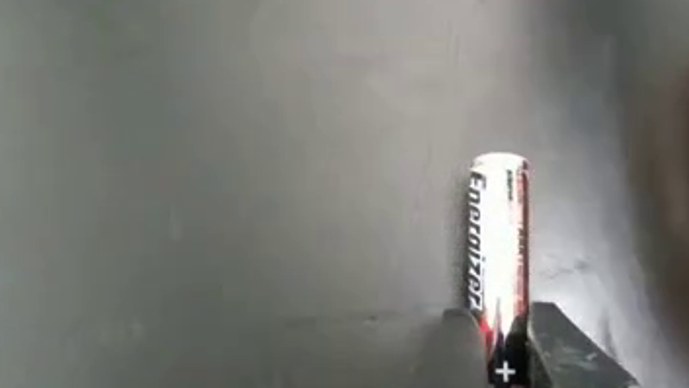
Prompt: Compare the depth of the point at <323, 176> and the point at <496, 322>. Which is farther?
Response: point at <323, 176>

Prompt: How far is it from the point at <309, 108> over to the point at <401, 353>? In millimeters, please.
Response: 51

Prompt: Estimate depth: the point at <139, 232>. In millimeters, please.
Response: 122

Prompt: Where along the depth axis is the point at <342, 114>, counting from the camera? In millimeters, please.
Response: 128

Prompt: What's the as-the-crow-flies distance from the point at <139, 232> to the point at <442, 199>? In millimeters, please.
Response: 57

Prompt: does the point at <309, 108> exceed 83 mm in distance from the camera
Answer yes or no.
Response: Yes.

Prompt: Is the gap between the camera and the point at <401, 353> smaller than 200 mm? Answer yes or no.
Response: Yes.

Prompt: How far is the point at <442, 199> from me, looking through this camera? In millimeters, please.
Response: 121

